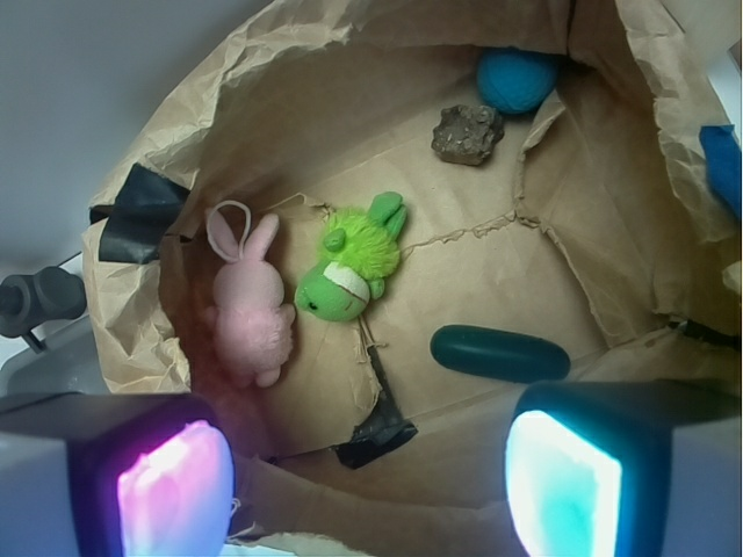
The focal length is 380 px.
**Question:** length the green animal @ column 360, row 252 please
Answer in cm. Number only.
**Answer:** 7.4

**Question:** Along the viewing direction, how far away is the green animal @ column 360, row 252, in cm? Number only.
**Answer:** 19.2

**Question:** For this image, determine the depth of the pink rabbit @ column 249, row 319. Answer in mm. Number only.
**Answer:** 200

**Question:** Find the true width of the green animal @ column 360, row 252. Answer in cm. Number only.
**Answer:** 4.1

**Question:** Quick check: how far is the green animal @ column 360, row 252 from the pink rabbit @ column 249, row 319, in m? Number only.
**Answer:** 0.068

